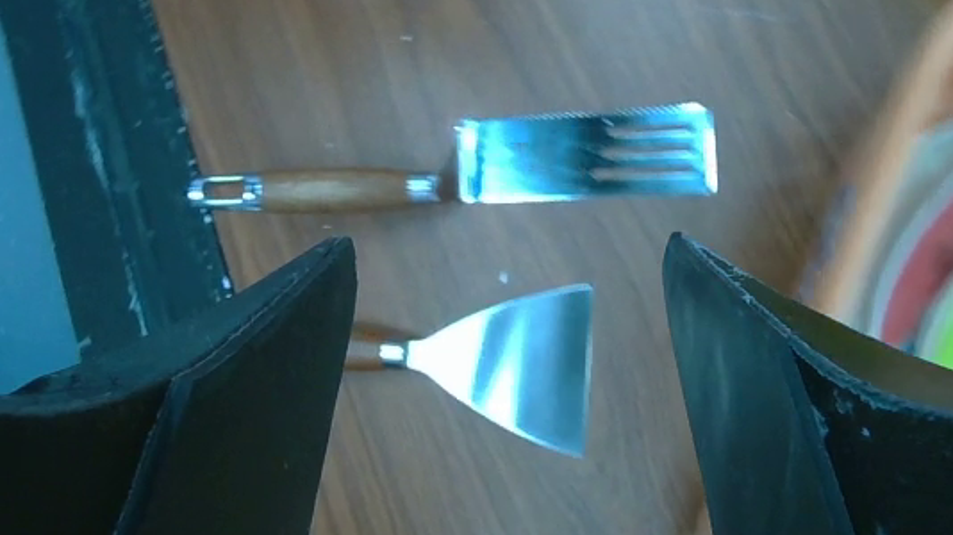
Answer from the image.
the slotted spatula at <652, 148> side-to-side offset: right by 7.5 cm
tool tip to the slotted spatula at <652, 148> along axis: 16.7 cm
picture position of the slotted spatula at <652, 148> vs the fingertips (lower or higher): higher
